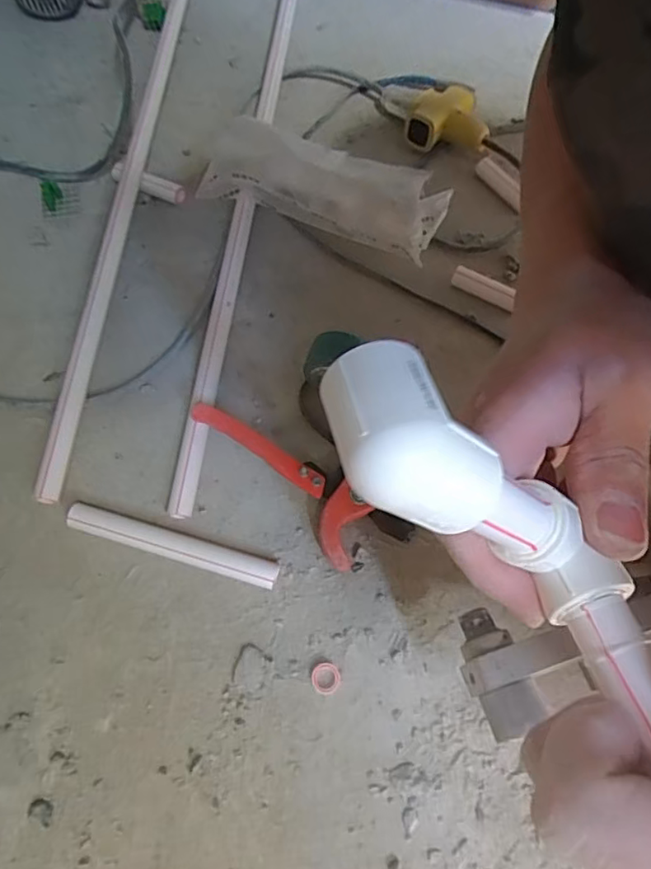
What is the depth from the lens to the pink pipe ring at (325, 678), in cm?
41.4
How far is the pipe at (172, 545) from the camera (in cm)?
44.8
